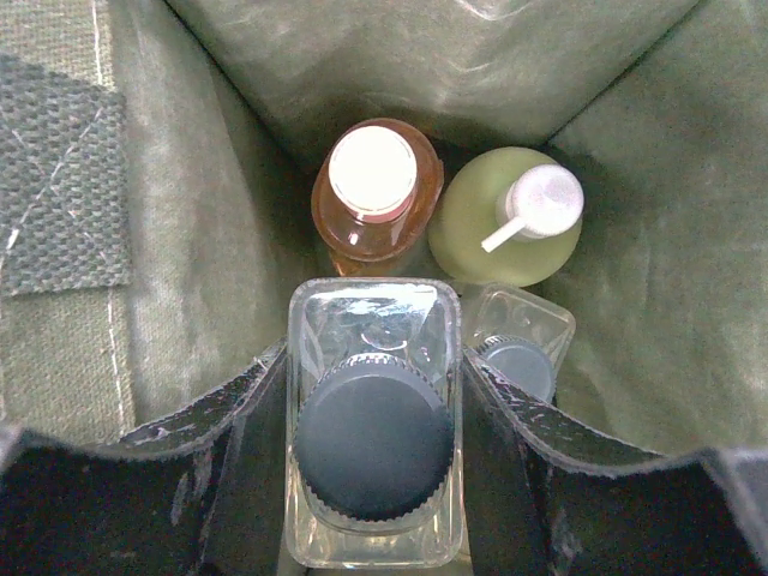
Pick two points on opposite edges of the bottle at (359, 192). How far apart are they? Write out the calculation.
Actual size ≈ 5.0 cm
Edge pixels: (319, 172), (425, 225)
Size in pixels = sqrt((425 - 319)^2 + (225 - 172)^2) = 119 px
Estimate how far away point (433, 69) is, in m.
0.170
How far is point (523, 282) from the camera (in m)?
0.251
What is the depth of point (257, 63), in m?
0.152
